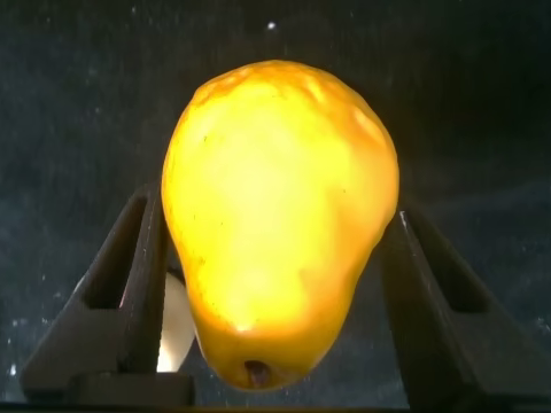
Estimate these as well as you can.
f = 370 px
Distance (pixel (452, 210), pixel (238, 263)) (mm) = 103
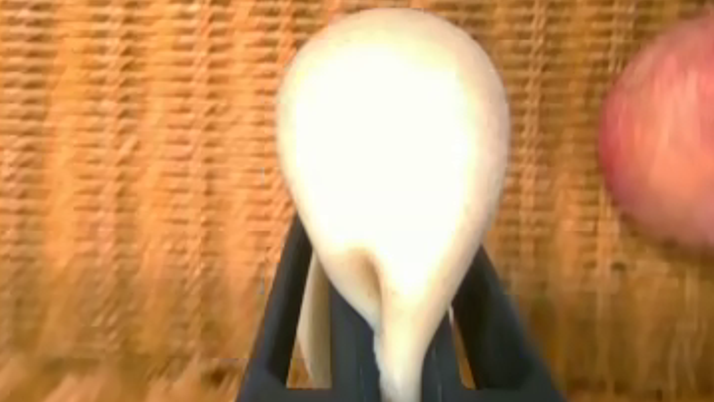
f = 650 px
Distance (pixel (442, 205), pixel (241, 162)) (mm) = 143
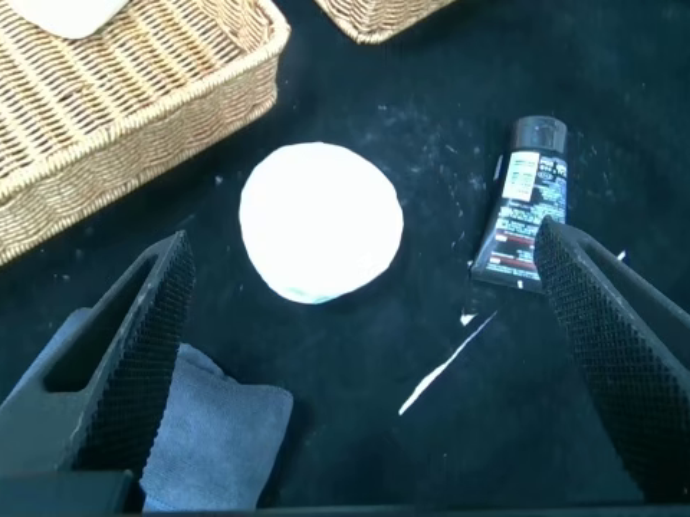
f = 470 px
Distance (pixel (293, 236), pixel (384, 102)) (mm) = 162
